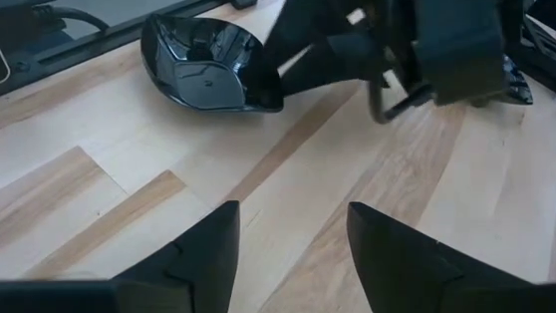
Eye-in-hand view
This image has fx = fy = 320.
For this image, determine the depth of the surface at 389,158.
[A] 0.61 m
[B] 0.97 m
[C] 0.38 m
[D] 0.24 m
[D]
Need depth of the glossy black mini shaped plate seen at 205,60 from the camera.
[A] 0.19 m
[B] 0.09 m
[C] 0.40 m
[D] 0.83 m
[A]
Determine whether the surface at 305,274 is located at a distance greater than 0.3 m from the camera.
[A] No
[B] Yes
[A]
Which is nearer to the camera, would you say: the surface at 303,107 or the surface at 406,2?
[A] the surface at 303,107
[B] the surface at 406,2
[B]
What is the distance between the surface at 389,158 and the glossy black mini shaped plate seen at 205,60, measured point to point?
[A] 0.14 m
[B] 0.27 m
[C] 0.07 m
[A]
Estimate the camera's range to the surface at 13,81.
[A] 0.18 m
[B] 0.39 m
[A]
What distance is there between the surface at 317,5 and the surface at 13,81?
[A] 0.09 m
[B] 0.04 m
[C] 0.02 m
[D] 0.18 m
[D]
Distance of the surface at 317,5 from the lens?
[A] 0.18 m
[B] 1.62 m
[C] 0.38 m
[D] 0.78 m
[A]
